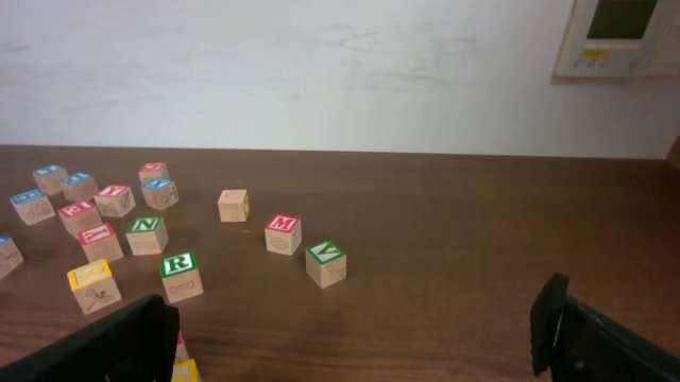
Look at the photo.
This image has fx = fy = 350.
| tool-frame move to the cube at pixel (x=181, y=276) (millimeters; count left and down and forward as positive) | (142, 129, 177) |
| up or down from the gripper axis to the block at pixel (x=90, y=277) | down |
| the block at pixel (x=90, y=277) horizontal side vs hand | left |
